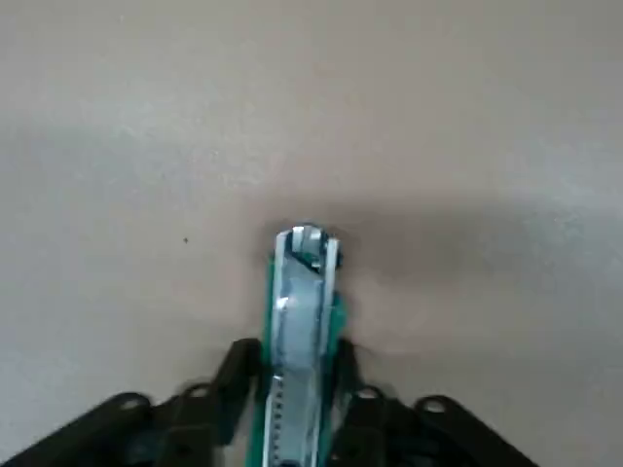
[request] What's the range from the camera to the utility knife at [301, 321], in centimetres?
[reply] about 14.0 centimetres
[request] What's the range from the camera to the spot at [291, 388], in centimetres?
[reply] about 14.1 centimetres
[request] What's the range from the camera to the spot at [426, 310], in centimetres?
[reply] about 15.1 centimetres
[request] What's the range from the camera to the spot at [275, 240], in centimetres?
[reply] about 13.9 centimetres
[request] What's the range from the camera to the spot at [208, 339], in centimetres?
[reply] about 15.8 centimetres
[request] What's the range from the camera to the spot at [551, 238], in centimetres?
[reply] about 14.4 centimetres
